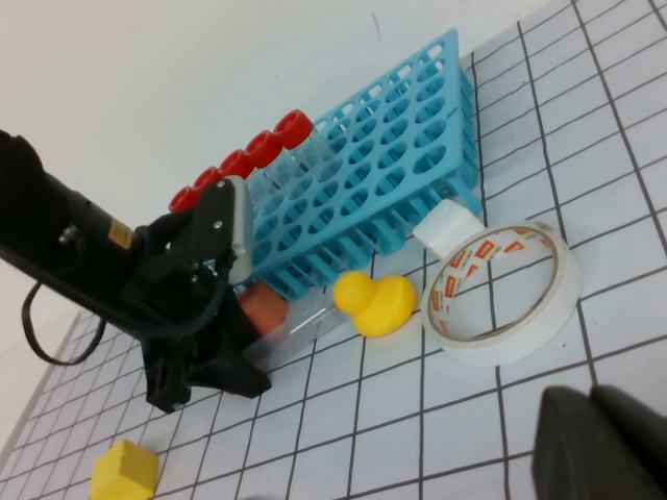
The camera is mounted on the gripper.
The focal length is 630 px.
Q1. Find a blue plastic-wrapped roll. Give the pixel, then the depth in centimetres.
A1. no blue plastic-wrapped roll visible

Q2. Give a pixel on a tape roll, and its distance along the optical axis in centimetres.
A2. <500, 297>, 34.1 centimetres

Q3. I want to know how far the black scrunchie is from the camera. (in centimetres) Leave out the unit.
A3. not in the image

